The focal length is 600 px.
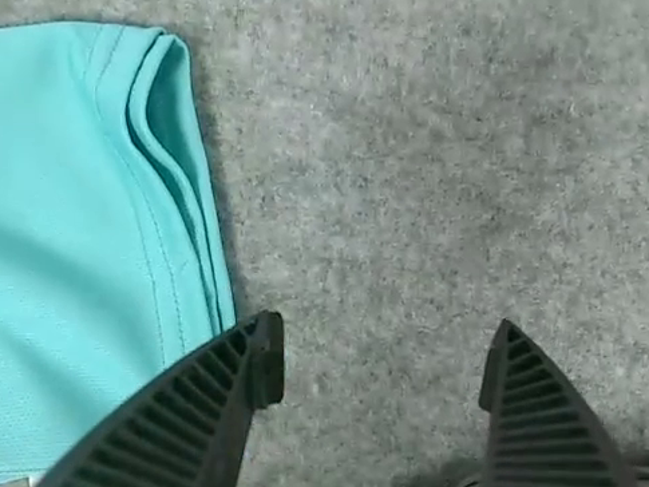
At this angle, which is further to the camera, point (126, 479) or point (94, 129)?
point (94, 129)

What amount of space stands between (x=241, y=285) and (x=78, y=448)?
120mm

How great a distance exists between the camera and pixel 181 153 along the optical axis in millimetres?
199

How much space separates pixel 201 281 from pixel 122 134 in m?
0.055

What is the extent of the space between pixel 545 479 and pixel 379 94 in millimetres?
150

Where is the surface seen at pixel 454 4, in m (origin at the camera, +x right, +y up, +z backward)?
(0.045, 0.083, -0.210)

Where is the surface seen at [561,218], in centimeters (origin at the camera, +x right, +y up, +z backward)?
(8.7, 0.9, -22.1)

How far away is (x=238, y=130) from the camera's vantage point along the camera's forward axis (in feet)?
0.666

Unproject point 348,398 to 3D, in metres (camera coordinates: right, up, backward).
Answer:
(0.009, -0.055, -0.215)

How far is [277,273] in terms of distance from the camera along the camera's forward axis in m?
0.208

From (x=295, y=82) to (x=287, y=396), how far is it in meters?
0.109

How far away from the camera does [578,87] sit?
218 mm

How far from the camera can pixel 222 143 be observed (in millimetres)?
203

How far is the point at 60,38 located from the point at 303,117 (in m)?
0.081

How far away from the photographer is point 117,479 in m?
0.083

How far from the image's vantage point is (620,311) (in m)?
0.227

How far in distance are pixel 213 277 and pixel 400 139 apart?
8.1cm

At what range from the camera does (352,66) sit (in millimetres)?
206

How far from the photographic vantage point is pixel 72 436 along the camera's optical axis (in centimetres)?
20.4

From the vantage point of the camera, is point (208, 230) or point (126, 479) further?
point (208, 230)

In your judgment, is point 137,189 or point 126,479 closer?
point 126,479
